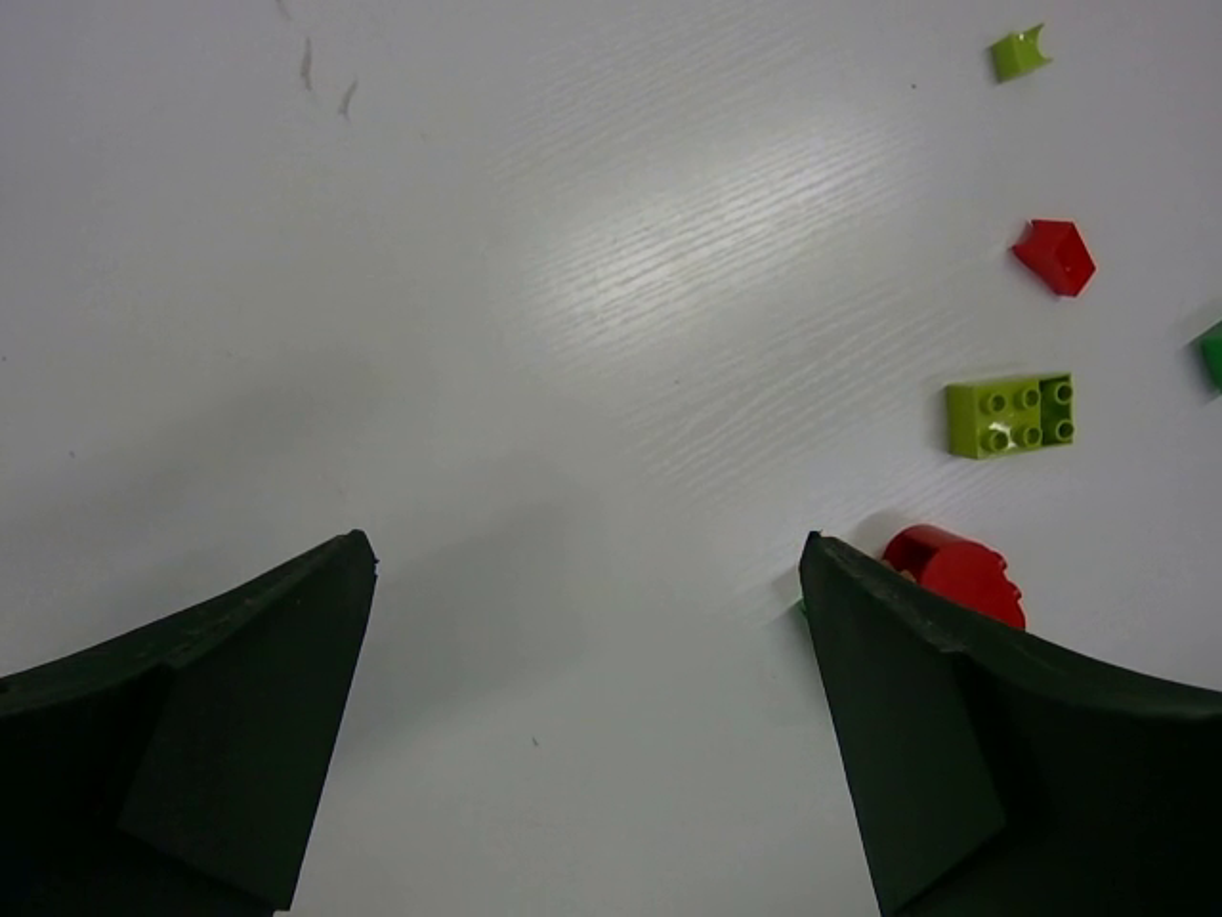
Can I get the width of the yellow-green brick? No need to be exact.
0.03 metres.
Longest side of the yellow-green brick — how long? No need to be exact.
0.05 metres.
